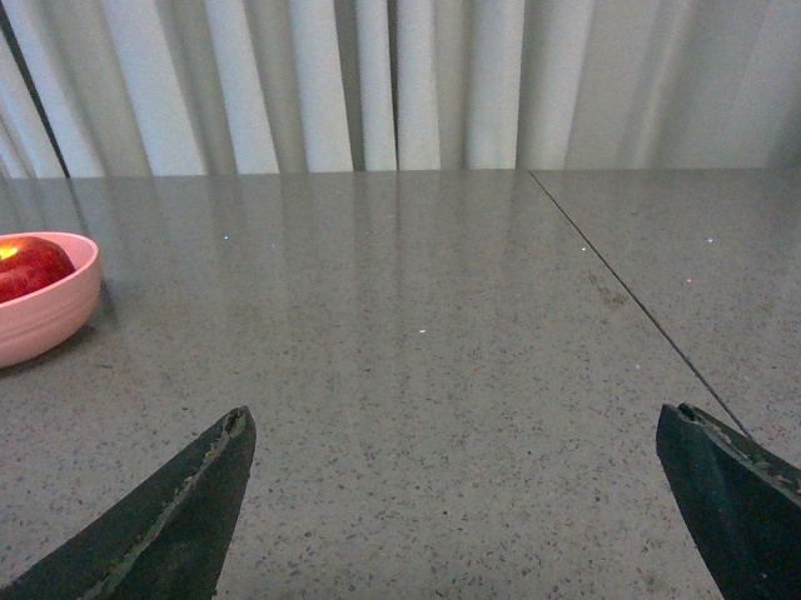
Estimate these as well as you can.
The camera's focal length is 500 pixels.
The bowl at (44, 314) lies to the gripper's left.
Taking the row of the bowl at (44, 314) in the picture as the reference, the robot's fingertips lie below it.
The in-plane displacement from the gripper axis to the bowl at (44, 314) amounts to 0.22 m left and 0.08 m down.
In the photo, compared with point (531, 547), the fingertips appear higher.
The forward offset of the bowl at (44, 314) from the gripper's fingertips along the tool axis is 0.18 m.
